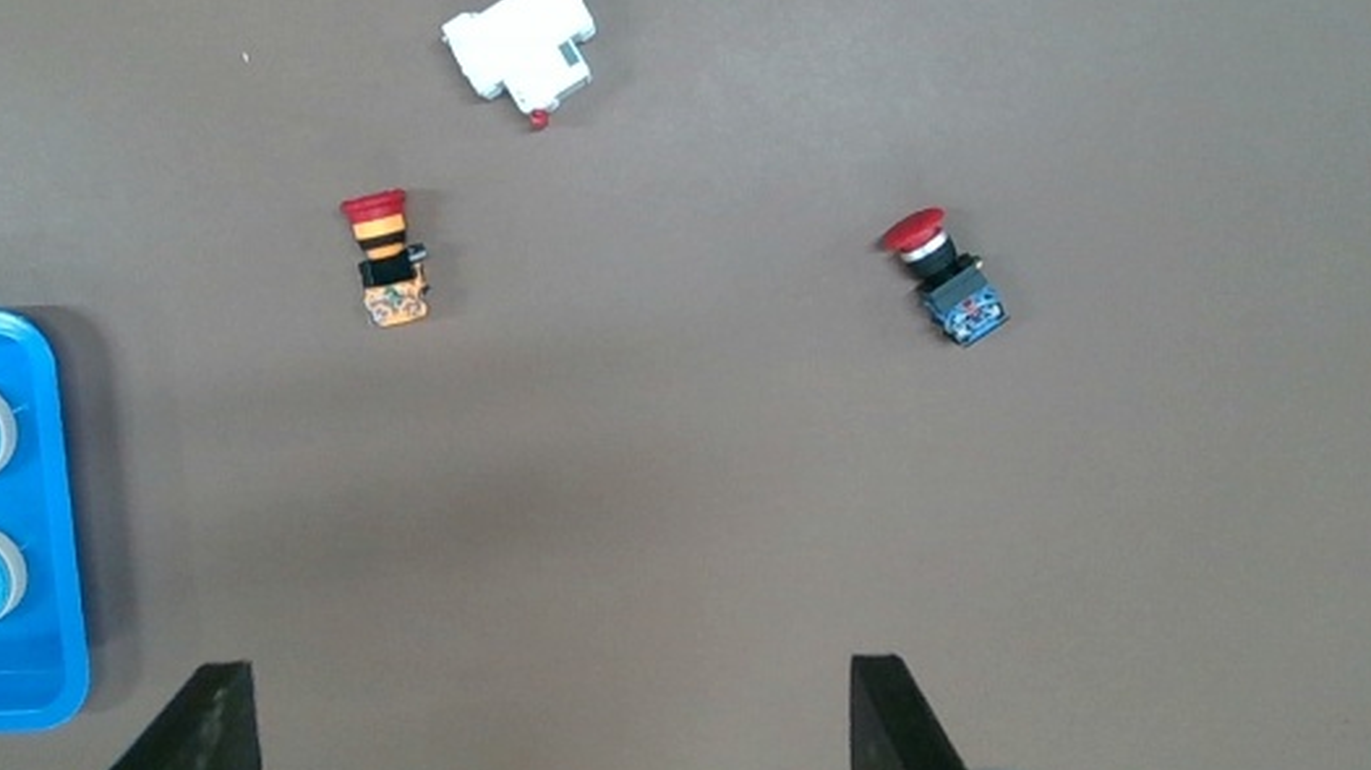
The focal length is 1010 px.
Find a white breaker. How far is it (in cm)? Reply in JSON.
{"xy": [515, 40], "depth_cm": 56.5}
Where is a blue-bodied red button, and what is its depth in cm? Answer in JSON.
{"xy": [946, 275], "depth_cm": 58.2}
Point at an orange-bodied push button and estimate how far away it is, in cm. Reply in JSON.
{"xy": [385, 257], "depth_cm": 58.7}
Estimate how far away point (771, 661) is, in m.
0.64
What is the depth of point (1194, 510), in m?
0.62
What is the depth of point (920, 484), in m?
0.62
